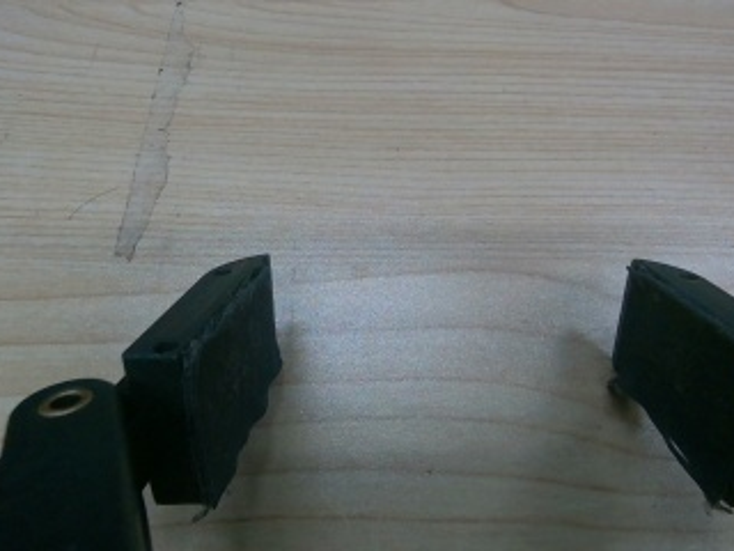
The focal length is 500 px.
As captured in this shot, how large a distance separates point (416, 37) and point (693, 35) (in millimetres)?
86

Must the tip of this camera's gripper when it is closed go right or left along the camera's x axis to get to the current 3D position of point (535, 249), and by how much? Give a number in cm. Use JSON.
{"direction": "right", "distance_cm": 2.2}

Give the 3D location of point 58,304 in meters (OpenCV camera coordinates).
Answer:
(-0.069, 0.007, 0.117)

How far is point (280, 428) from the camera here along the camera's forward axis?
0.101m

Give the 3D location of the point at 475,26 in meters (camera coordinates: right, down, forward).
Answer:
(0.034, -0.078, 0.153)

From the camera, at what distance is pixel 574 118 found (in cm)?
13.3

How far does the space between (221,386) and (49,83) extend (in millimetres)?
128

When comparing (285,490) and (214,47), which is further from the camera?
(214,47)

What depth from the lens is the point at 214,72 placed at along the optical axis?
149 millimetres

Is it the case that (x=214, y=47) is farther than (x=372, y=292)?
Yes

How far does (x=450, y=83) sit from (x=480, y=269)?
0.200ft

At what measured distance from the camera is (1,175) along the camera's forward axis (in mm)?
136

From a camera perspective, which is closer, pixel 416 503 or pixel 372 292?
pixel 416 503

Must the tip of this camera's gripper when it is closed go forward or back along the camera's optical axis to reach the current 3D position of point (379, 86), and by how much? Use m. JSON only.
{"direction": "forward", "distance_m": 0.030}

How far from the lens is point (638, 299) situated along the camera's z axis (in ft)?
0.267

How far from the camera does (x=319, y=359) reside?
107 mm

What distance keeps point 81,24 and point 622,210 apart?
0.171 m

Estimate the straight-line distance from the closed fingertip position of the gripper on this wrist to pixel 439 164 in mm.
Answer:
40

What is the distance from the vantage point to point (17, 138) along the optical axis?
0.142 metres

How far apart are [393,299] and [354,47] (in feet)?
0.278

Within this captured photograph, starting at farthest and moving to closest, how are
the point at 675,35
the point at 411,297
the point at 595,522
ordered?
the point at 675,35, the point at 411,297, the point at 595,522

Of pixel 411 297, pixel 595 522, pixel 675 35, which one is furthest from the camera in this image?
pixel 675 35

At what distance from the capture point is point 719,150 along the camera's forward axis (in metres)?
0.126

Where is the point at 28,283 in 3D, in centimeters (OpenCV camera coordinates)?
(-7.8, 0.2, 12.0)

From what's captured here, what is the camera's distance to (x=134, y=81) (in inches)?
5.89

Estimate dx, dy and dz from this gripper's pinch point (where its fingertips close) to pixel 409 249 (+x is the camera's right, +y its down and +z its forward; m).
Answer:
(-0.007, -0.014, 0.005)

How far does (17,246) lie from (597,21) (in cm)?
17.5
